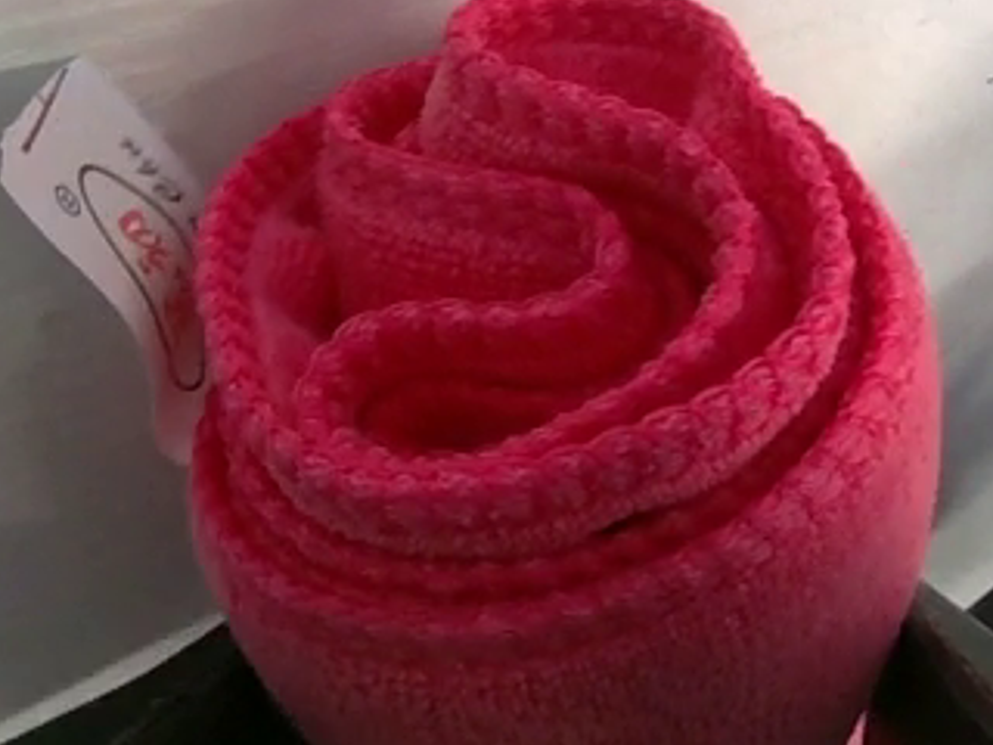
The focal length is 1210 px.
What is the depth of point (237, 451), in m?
0.094
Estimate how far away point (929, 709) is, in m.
0.111
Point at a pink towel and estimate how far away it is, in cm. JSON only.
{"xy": [566, 460], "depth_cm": 8.4}
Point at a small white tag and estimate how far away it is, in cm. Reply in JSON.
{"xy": [88, 172], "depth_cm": 11.3}
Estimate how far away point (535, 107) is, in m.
0.100
